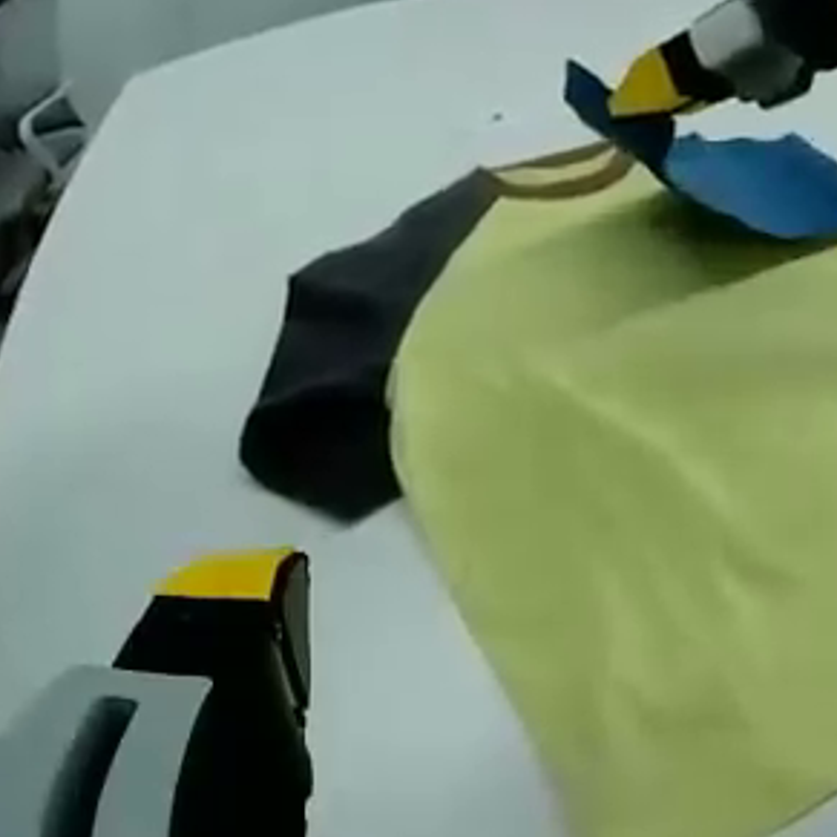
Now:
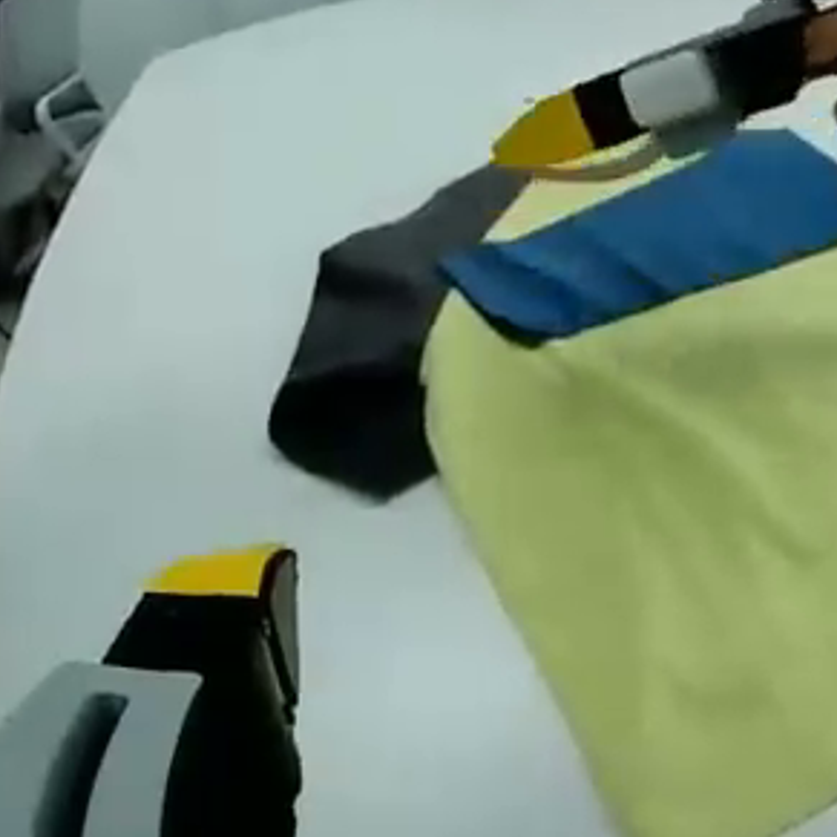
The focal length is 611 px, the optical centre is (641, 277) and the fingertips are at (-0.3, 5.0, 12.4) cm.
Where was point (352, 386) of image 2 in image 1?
[320, 409]
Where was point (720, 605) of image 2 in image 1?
[683, 623]
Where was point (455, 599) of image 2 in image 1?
[419, 622]
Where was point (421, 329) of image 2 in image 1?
[387, 350]
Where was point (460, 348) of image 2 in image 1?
[425, 369]
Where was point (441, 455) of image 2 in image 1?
[406, 479]
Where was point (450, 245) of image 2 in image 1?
[417, 265]
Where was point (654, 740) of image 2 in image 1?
[617, 758]
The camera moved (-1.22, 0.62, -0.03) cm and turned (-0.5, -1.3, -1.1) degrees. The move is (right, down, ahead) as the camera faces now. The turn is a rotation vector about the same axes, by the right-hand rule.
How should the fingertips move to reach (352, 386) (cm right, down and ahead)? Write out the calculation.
Match in image 1: (320, 409)
Lens distortion: too large to triangulate
Depth: about 25.2 cm
Right of the camera: about -13.1 cm
Down from the camera: about 5.0 cm
Offset = (right, down, depth) - fingertips = (-13.1, 5.0, 25.2) - (-0.3, 5.0, 12.4) = (-12.8, 0.0, 12.8) cm
Is that point where the fingertips would close? no
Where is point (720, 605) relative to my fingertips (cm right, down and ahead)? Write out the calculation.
Match in image 1: (683, 623)
Lens distortion: too large to triangulate
Depth: about 20.4 cm
Right of the camera: about 3.0 cm
Down from the camera: about 12.3 cm
Offset = (right, down, depth) - fingertips = (3.0, 12.3, 20.4) - (-0.3, 5.0, 12.4) = (3.3, 7.3, 8.0) cm
Is that point where the fingertips would close? no
